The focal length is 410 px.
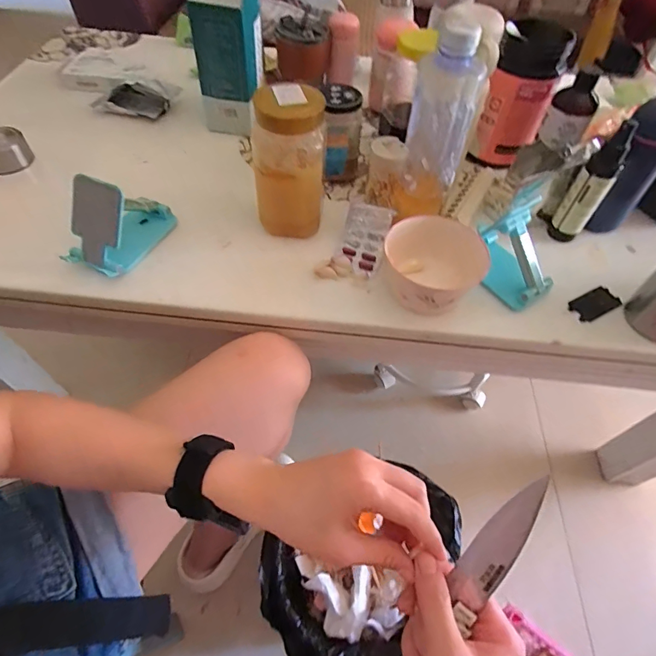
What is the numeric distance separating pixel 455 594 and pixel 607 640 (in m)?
0.668

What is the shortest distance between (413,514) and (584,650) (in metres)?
0.706

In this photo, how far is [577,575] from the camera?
0.764m

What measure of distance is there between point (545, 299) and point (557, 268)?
6.0 centimetres

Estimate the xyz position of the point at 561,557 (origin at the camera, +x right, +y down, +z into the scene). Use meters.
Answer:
(0.442, 0.436, 0.786)

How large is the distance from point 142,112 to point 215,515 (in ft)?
2.106

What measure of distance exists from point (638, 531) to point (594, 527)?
0.288ft

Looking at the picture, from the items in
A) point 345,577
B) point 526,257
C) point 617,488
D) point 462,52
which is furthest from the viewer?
point 617,488

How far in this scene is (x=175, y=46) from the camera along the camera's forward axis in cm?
82.7

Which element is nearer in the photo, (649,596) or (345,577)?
(345,577)

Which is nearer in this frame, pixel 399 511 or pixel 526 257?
pixel 399 511

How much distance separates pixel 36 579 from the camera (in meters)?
0.327

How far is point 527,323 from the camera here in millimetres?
471

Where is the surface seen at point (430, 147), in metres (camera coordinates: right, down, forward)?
(0.104, -0.184, 0.422)

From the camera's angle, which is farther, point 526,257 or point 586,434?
point 586,434

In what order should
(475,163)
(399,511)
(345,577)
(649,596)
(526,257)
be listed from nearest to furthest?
(399,511)
(526,257)
(345,577)
(475,163)
(649,596)

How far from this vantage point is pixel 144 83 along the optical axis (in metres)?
0.671

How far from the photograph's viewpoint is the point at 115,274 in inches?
18.20

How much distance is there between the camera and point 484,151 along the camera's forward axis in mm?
629

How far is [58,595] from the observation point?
330 mm

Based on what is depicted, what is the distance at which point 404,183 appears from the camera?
1.547ft

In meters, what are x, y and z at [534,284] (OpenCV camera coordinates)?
(0.232, -0.049, 0.466)

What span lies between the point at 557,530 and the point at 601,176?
668 millimetres
